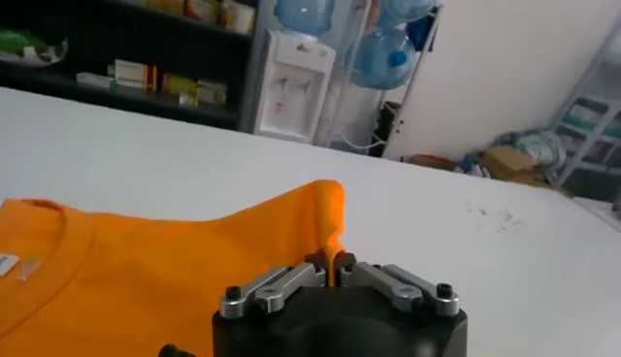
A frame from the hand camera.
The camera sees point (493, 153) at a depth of 216 centimetres.
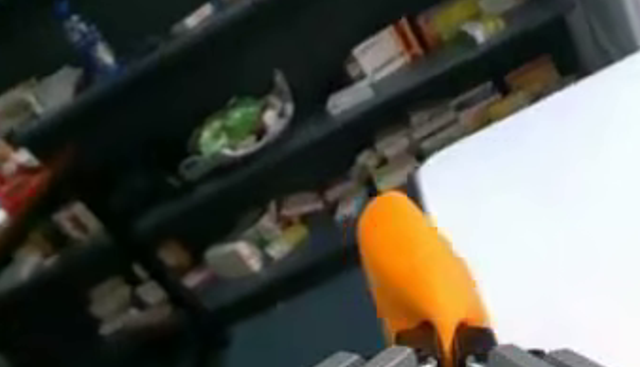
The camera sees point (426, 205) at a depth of 56 centimetres.
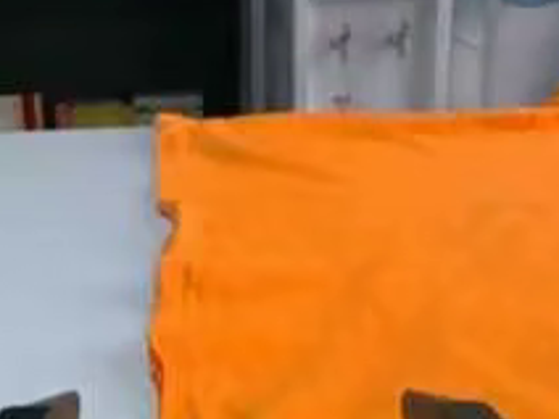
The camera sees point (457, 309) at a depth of 38 centimetres.
